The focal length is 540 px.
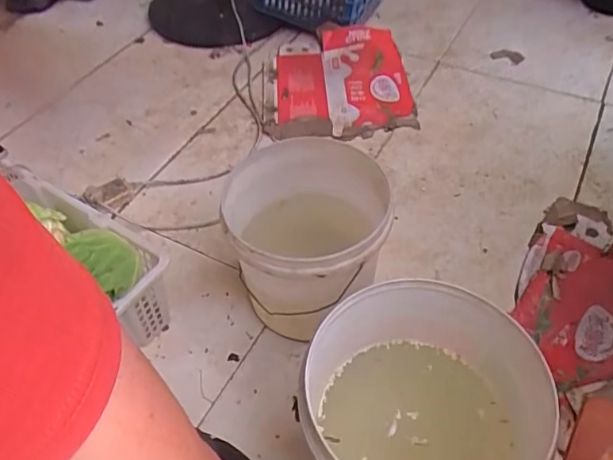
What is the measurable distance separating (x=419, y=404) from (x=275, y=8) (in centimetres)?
90.0

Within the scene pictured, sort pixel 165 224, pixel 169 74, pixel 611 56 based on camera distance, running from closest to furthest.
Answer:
pixel 165 224 < pixel 169 74 < pixel 611 56

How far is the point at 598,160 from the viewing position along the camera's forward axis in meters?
1.11

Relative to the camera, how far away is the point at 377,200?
787mm

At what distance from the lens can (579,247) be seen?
3.177ft

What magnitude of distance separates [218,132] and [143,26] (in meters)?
0.36

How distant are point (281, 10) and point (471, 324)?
872 mm

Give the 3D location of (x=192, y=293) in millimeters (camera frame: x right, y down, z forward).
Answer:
(-196, 110, 922)

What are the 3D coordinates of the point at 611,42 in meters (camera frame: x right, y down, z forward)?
(0.820, -0.504, 1.440)

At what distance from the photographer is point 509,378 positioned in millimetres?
650

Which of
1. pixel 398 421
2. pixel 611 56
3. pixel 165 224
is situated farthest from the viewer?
pixel 611 56

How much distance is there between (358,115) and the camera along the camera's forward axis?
3.739 ft

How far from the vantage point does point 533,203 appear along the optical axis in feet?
3.47

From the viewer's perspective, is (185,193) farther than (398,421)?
Yes

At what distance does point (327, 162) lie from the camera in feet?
2.71

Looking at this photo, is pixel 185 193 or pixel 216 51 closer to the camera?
pixel 185 193

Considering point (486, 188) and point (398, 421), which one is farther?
point (486, 188)

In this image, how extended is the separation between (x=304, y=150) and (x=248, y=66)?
1.500ft

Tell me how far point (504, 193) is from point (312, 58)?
49.1 cm

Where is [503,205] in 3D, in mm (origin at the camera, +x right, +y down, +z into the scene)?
(391, -48, 1062)

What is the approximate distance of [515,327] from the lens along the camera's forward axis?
0.62 metres

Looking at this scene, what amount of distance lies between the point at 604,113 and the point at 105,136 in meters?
1.11

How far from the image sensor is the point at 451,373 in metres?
0.69
